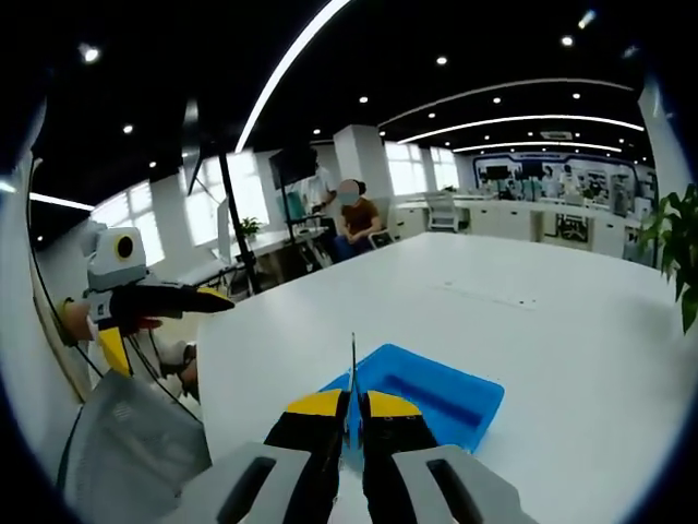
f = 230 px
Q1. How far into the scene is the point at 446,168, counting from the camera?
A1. Roughly 5489 millimetres.

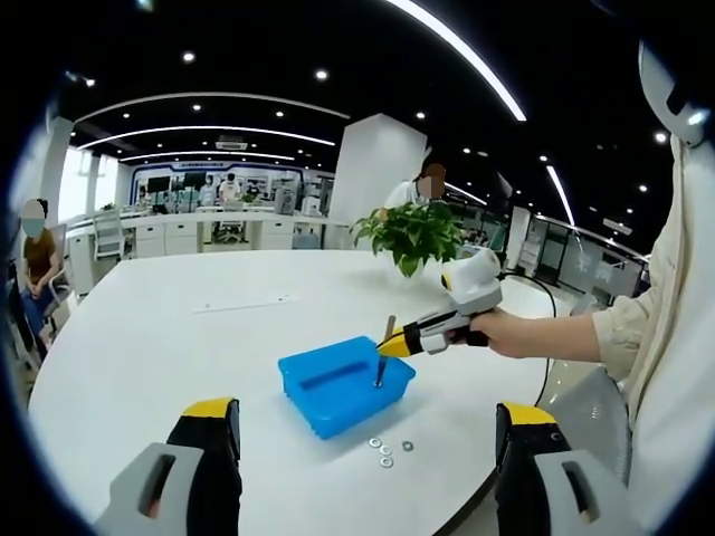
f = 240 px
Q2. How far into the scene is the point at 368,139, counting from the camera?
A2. Roughly 2759 millimetres.

